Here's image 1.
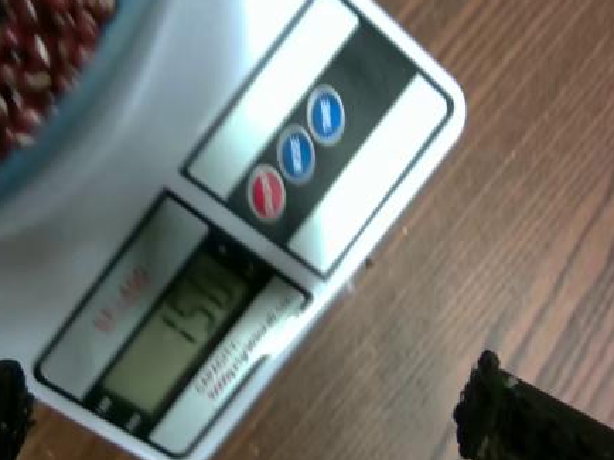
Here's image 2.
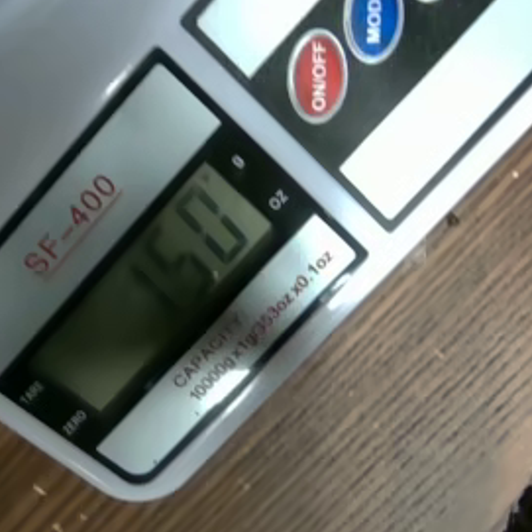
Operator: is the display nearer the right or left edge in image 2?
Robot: left
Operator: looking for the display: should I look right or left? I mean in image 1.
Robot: left
